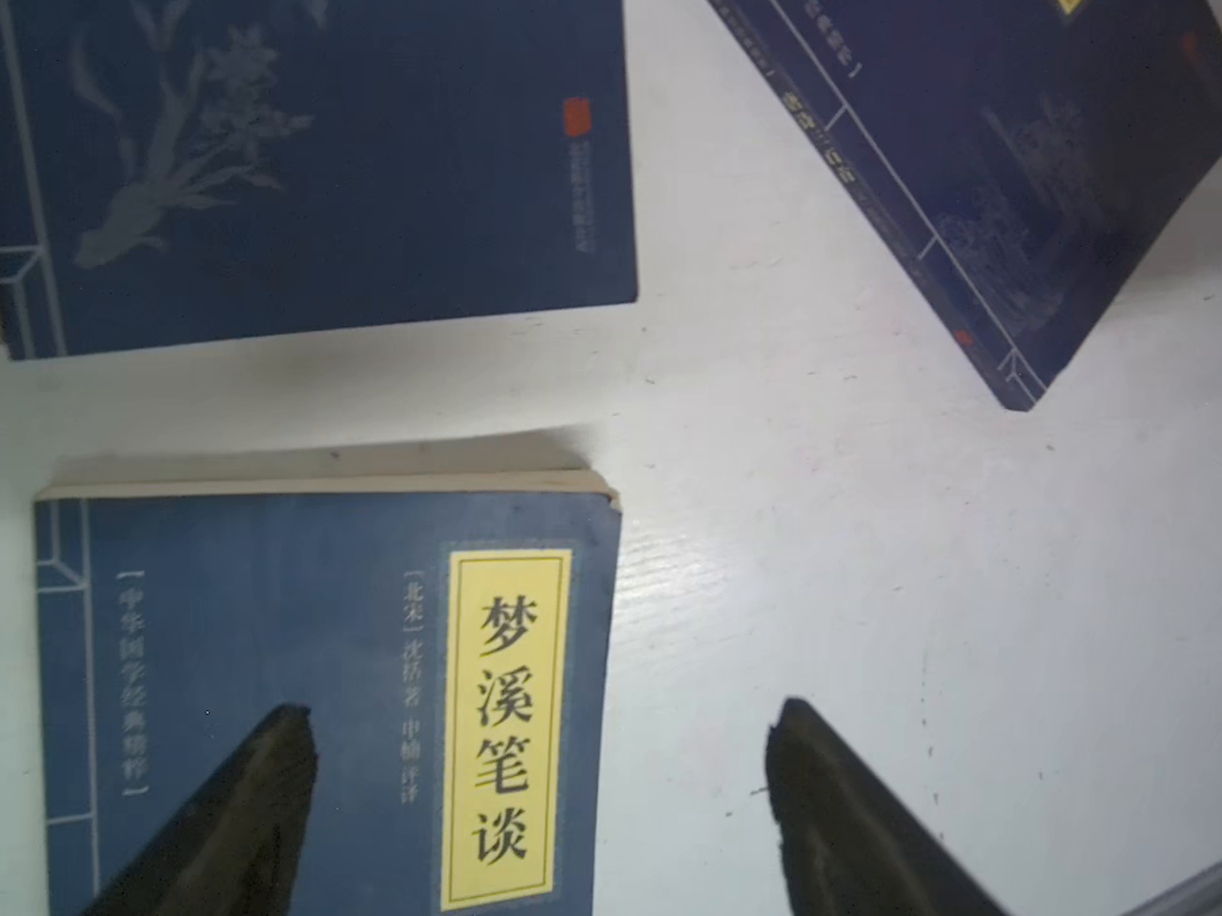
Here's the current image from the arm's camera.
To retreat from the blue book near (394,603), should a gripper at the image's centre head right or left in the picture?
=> right
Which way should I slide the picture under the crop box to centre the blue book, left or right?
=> right
